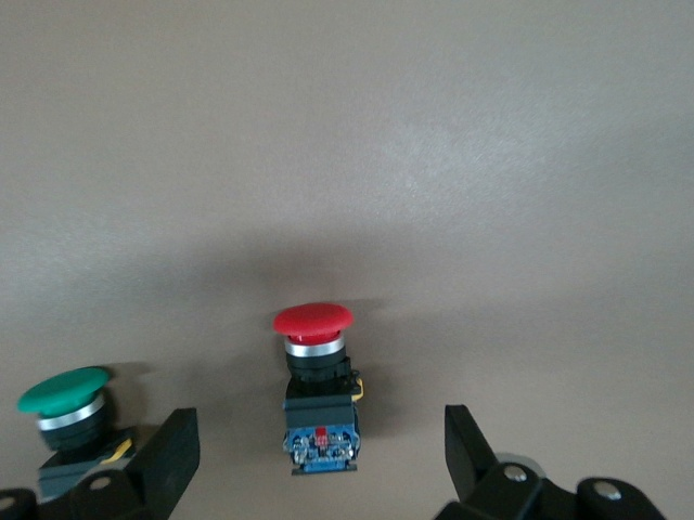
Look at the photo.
### A list of the two items meant to run from left to right was accidentally written right to left. Which item heads that mistaken list, the red button located at <311, 324> or the green button located at <71, 390>?
the red button

### If someone pokes the right side of the green button located at <71, 390> from the camera's perspective, does it slide farther or closer with respect to the red button located at <311, 324>?
farther

